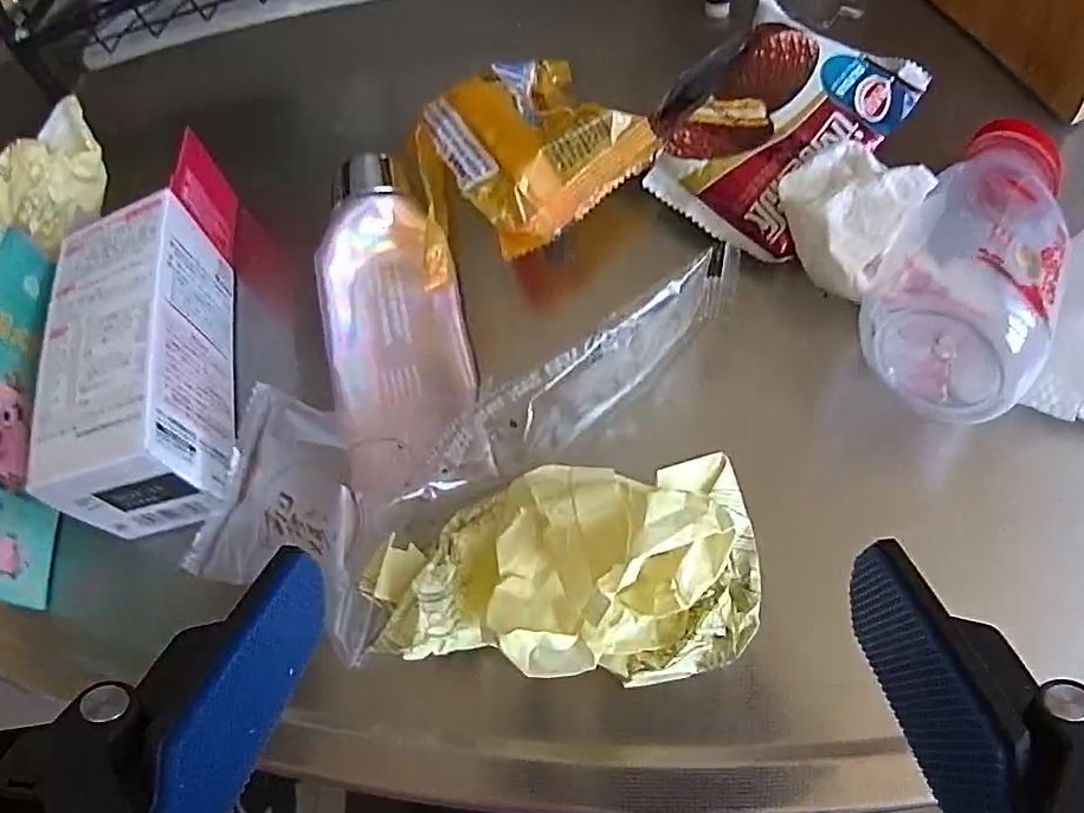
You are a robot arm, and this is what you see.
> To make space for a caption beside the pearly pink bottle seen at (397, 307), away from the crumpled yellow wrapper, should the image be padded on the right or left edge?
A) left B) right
A)
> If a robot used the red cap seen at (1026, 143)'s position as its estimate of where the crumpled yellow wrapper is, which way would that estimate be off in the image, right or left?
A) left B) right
B)
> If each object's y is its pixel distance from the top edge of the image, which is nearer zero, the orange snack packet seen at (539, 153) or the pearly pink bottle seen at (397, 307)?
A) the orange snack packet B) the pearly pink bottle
A)
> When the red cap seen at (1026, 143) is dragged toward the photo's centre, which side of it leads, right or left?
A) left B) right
A)
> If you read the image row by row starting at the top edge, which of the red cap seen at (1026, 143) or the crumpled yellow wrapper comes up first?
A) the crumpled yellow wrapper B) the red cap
B)
